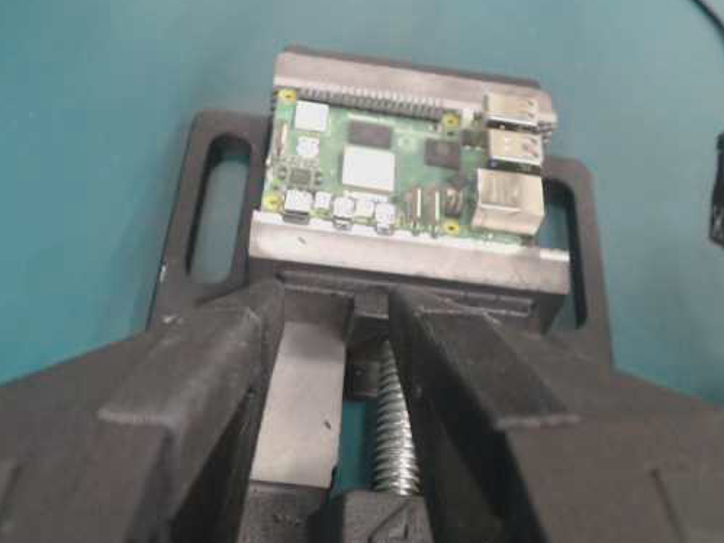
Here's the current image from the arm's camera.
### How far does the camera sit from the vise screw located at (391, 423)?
27.3 cm

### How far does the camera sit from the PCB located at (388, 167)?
31.3 cm

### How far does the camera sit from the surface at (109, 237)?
34.4 cm

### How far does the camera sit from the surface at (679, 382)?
35.4 cm

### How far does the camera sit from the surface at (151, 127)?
37.7 cm

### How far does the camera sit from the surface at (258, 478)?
27.3 cm

